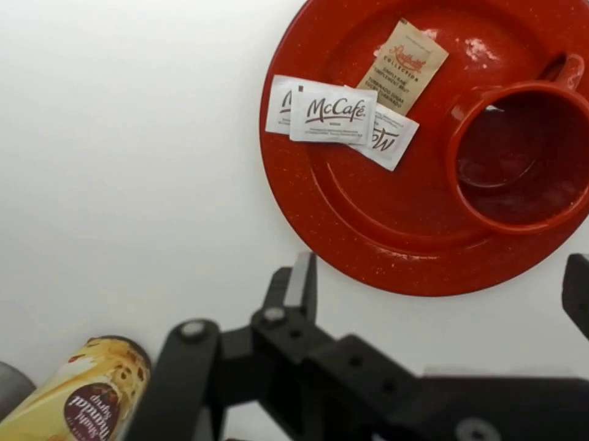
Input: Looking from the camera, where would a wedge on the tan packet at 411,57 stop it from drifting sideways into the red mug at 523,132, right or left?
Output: Right
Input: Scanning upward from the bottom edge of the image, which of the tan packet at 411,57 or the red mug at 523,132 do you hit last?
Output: The tan packet
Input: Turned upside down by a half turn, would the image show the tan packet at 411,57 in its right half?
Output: No
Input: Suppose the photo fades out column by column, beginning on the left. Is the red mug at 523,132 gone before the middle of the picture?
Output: No
